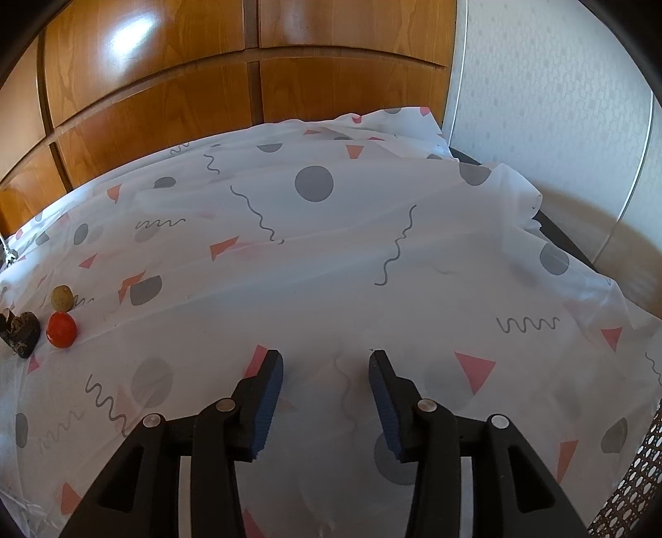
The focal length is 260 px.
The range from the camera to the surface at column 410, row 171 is 179 millimetres.
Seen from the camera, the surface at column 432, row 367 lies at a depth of 124 millimetres.
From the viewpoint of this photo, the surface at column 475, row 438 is 62 millimetres away.
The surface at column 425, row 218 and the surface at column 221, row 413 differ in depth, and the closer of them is the surface at column 221, row 413.
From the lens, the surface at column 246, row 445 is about 62 millimetres away.
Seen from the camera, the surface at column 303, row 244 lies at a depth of 184 millimetres.
